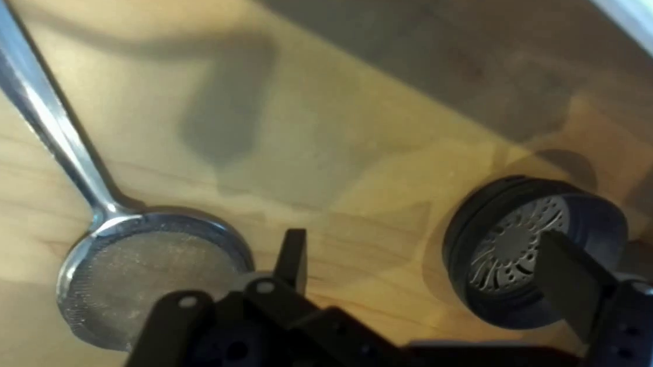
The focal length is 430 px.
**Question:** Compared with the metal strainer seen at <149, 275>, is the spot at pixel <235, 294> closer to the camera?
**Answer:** Yes

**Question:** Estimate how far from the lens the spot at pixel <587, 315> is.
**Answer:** Approx. 12.5 centimetres

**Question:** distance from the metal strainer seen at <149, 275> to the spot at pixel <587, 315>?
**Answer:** Approx. 16.1 centimetres

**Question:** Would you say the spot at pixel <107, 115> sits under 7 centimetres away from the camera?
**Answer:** No

